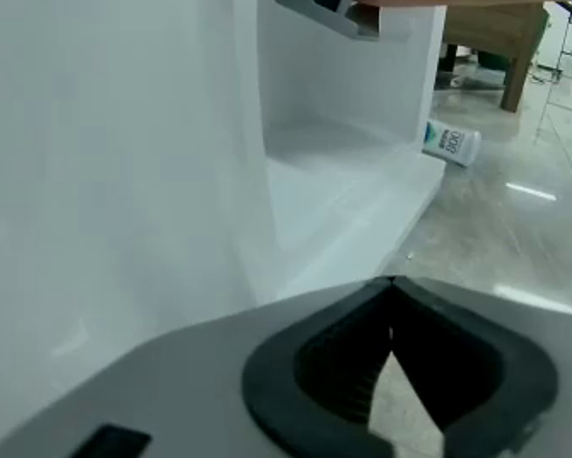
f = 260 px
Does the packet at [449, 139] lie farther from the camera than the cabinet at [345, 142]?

yes

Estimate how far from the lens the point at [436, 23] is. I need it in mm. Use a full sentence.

The point at [436, 23] is at a depth of 183 mm.

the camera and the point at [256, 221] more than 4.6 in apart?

yes

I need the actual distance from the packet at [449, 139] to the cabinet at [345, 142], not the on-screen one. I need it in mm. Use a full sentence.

The straight-line distance between the packet at [449, 139] and the cabinet at [345, 142] is 209 mm.

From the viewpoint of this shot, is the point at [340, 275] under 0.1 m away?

no

